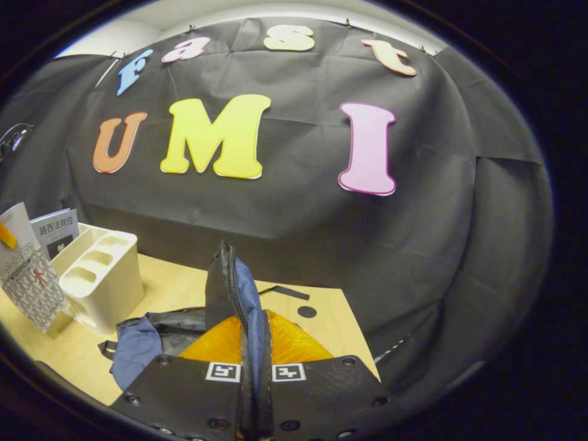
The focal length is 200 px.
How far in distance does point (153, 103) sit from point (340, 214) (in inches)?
31.73

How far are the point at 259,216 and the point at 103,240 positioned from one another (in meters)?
0.436

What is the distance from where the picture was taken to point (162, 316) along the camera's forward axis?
30.1 cm

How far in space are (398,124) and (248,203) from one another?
1.726ft

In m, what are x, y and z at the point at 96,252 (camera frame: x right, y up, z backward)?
(-0.438, -0.068, -0.282)

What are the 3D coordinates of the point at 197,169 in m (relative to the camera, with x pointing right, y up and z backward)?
(-0.281, 0.182, -0.542)

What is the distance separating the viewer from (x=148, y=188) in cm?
55.1

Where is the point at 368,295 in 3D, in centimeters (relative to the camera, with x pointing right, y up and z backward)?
(26.1, -27.0, -60.0)

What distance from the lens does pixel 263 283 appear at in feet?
2.022

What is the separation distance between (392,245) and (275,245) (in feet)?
1.156

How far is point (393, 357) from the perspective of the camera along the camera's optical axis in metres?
0.584

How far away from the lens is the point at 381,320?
0.597 m

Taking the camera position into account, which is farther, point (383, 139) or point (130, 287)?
point (383, 139)

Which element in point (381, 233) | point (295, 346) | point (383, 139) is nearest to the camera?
point (295, 346)

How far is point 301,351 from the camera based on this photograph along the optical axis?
0.080 metres

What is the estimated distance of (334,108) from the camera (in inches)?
19.56

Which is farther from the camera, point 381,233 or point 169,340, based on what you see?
point 381,233

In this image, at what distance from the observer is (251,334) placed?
0.311ft

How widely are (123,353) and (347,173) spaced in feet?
2.195

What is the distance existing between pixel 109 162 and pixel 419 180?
1.113m

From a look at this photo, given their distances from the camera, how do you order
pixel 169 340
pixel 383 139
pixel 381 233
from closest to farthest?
1. pixel 169 340
2. pixel 383 139
3. pixel 381 233

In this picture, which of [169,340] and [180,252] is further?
[180,252]

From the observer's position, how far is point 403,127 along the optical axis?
472 mm
